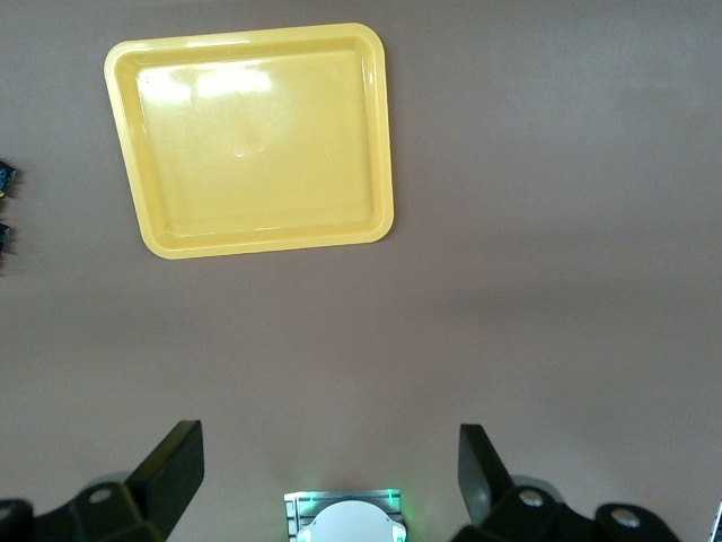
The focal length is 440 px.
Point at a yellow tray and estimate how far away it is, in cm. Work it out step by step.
Pixel: (254, 136)
Edges: (122, 152), (389, 130)
Apparent span = sqrt((389 - 122)^2 + (152 - 130)^2) = 268 px
Actual span: about 33.6 cm
Distance = focal length * actual span / apparent span = 440 * 33.6 / 268 = 55.2 cm
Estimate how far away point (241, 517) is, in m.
0.755
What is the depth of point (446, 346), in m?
0.668
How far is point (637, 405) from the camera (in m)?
0.714
